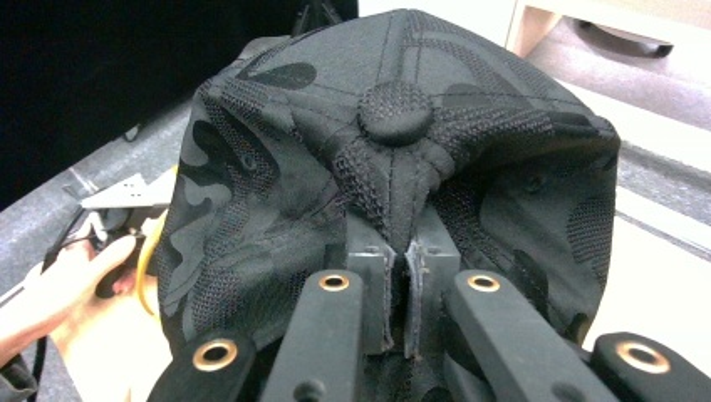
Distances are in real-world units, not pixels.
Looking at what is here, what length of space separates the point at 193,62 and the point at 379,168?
69.81 inches

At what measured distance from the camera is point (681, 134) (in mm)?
1269

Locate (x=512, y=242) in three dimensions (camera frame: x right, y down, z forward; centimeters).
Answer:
(5.1, 1.3, 11.7)

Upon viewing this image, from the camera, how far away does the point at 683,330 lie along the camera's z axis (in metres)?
0.39

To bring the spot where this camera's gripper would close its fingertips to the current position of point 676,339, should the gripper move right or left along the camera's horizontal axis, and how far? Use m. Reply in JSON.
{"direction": "right", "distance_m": 0.335}

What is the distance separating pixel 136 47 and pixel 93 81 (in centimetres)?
20.1

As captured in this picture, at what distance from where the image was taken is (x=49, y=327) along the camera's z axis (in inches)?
16.38

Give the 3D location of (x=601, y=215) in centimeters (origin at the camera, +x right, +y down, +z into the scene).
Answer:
(8.3, 0.5, 12.2)

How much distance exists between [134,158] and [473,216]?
1727 millimetres

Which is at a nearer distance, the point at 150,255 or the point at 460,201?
the point at 460,201

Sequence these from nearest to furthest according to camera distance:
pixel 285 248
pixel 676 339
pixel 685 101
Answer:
pixel 285 248 < pixel 676 339 < pixel 685 101

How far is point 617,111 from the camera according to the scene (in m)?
1.36

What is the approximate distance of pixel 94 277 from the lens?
0.43 metres

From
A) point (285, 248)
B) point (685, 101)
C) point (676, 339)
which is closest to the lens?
point (285, 248)

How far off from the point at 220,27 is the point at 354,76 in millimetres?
1760

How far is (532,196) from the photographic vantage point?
4.56 inches

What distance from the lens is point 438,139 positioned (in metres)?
0.09

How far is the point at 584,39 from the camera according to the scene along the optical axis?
5.337 ft

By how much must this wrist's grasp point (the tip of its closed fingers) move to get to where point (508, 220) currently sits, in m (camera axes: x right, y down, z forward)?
(0.040, 0.000, 0.004)

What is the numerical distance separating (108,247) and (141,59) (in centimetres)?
128.2

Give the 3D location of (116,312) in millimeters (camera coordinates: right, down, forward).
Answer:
(-314, 148, 477)

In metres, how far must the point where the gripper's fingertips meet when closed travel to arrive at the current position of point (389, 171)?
0.03

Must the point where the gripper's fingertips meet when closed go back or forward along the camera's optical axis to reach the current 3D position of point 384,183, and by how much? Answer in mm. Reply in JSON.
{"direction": "back", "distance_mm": 23}

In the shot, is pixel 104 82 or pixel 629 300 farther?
pixel 104 82

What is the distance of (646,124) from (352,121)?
1.63 m

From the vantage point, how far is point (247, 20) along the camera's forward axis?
1.68 metres

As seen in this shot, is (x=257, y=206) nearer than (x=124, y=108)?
Yes
